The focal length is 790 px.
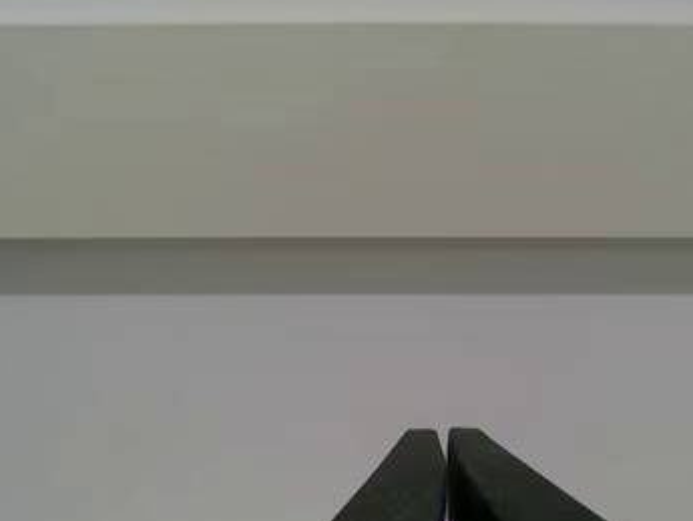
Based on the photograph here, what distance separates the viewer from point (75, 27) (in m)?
0.433

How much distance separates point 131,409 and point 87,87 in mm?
215

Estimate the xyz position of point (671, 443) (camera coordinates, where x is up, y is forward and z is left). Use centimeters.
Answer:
(-12.9, 54.2, -23.0)

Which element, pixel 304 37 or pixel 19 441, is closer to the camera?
pixel 304 37

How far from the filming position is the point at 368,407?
535 mm

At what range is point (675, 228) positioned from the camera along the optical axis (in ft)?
1.565

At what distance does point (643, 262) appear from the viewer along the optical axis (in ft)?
1.692

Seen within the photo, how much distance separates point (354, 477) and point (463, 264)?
0.552ft

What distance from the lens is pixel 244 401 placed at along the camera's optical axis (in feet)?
1.747

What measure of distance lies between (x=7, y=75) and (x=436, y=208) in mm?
249

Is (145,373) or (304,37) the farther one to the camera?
(145,373)

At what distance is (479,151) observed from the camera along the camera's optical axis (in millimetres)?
458

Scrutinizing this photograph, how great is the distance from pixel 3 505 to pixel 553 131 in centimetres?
44.6

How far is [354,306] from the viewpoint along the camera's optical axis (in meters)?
0.520

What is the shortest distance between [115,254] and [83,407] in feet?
0.361

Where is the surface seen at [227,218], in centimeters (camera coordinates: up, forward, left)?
(2.4, 47.1, 7.0)

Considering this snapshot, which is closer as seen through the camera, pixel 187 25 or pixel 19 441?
pixel 187 25

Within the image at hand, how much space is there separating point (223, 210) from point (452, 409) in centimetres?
20.6

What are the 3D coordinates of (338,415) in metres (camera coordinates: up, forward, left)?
(-0.107, 0.535, 0.006)

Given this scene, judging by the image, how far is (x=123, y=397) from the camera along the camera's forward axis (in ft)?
1.741

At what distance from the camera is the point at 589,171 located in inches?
18.27
